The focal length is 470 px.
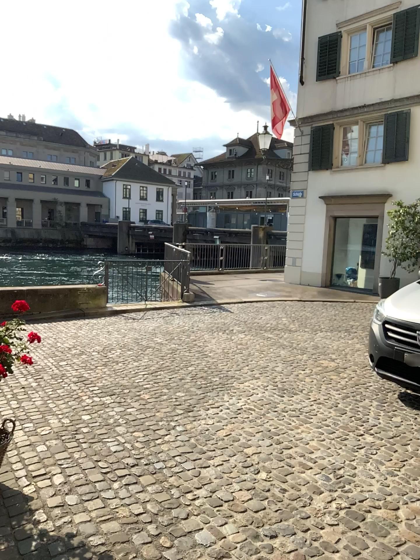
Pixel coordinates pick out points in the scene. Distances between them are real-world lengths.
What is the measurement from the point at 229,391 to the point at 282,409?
2.04 feet

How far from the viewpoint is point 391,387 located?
15.3ft

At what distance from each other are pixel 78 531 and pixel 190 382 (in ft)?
8.07

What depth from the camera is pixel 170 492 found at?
270 cm

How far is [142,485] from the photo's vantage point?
276 cm

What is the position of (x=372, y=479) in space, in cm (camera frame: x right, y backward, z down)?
(100, -290, 125)

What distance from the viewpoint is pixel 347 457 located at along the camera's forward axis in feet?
10.4

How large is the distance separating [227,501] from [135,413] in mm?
1537

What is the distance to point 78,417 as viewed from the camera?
12.7 ft

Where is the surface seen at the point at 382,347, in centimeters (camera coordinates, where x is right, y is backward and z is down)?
(168, -457, 68)

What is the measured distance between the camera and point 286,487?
9.06ft

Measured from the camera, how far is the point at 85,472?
2922 millimetres

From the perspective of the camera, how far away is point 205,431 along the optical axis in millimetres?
3578

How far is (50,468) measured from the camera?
9.76ft

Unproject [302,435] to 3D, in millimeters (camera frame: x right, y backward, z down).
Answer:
(683, -3512, 1179)
